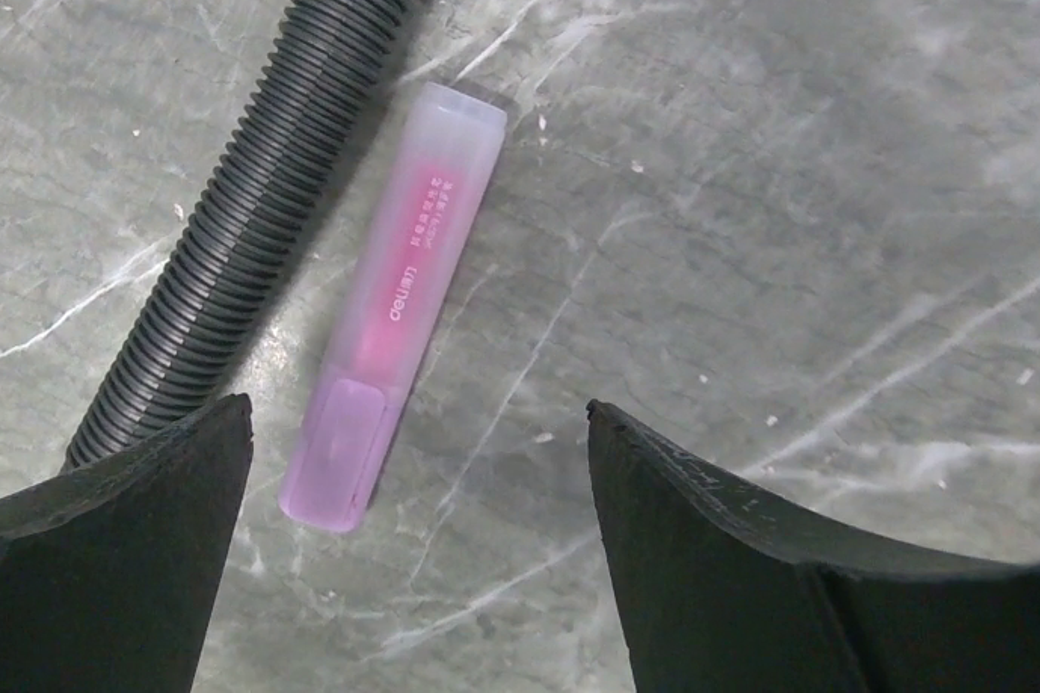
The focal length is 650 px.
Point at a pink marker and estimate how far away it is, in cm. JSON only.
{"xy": [453, 135], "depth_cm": 15.3}
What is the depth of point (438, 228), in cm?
15.7
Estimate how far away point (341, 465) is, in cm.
16.8
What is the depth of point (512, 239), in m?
0.17
